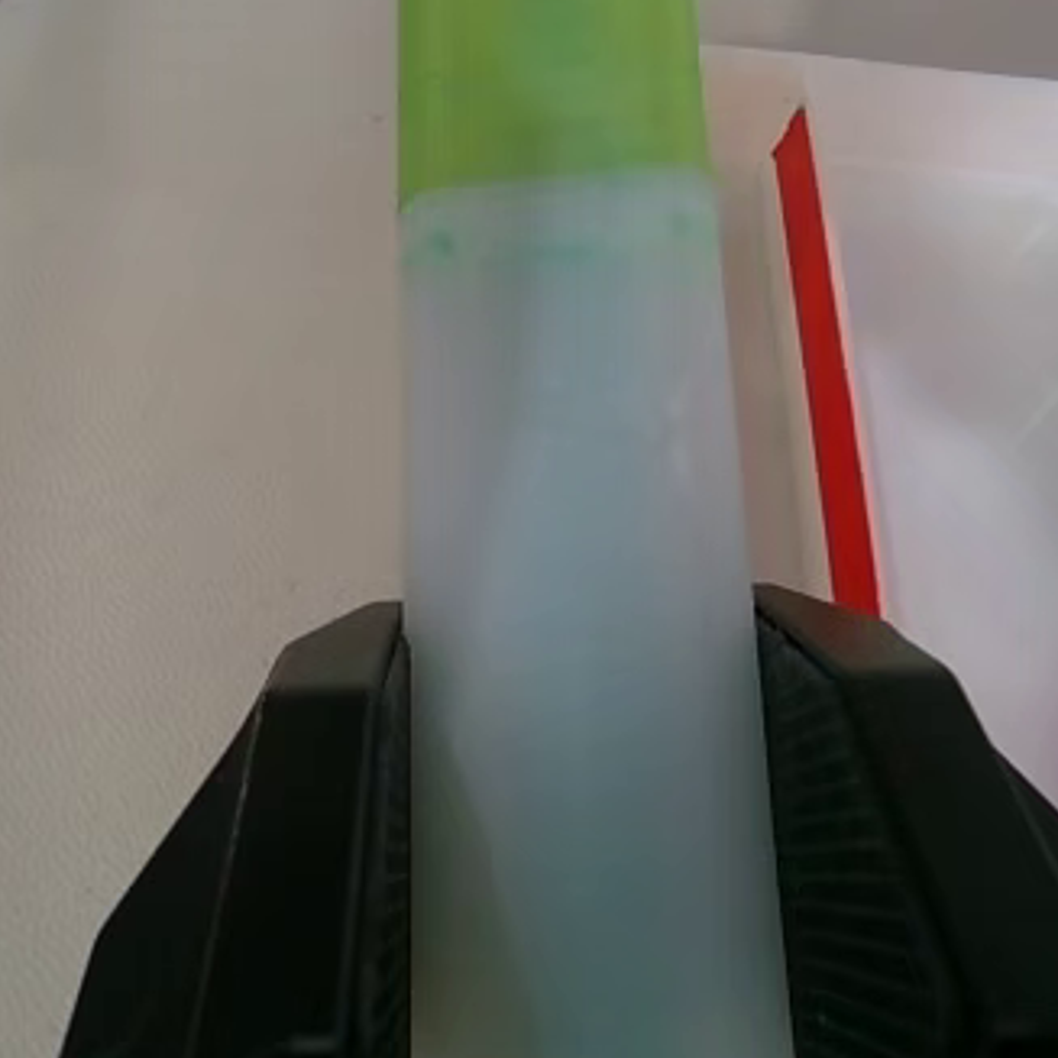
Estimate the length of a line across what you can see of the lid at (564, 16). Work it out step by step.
Real size ~ 2.3 cm
Endpoints: (398, 36), (694, 2)
Size in pixels = sqrt((694 - 398)**2 + (36 - 2)**2) = 298 px
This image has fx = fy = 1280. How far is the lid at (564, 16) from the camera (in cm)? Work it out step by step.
Distance = focal length * real size / size in pixels = 1280 * 2.3 / 298 = 9.9 cm
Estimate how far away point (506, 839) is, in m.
0.08
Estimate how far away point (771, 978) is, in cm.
7.9
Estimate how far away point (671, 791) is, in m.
0.08
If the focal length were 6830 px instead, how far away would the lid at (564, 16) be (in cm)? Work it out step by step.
Distance = focal length * real size / size in pixels = 6830 * 2.3 / 298 = 52.7 cm
